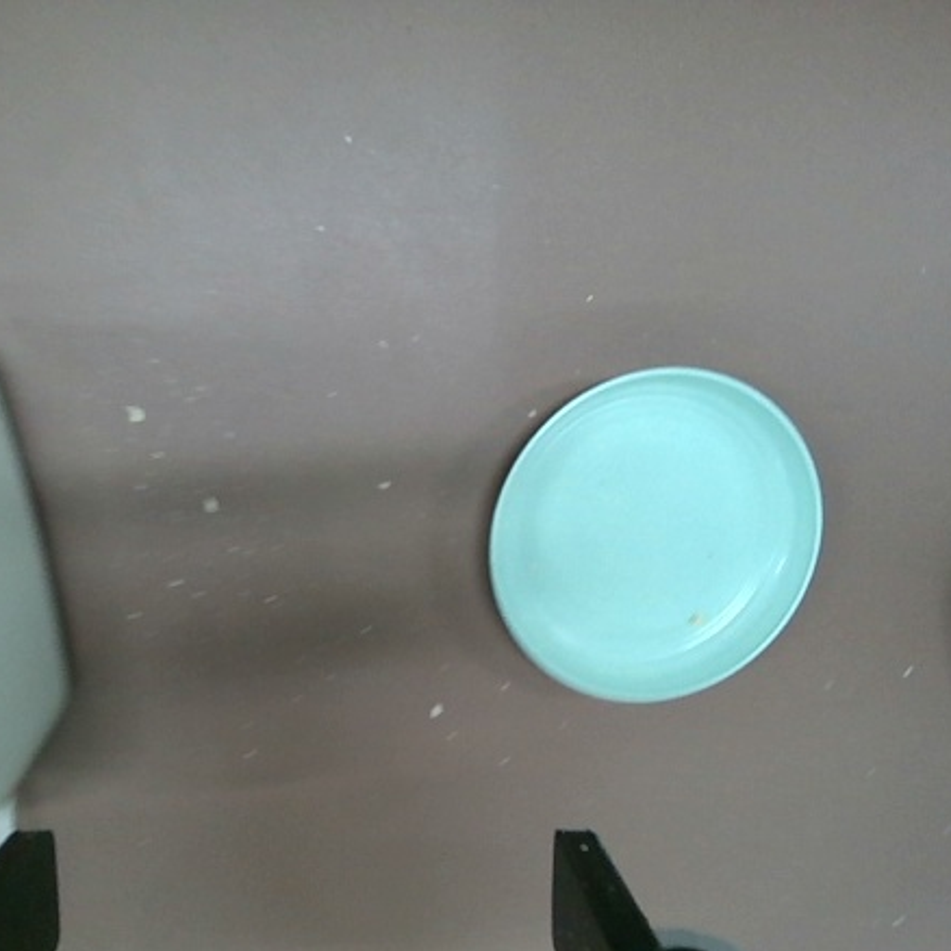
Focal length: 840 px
State whether the mint-green plate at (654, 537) appears left or right of the gripper.
=> Right.
Determine if the end effector, advanced 70 cm along its pointing direction, would still be short of the mint-green plate. (yes/no)
=> No.
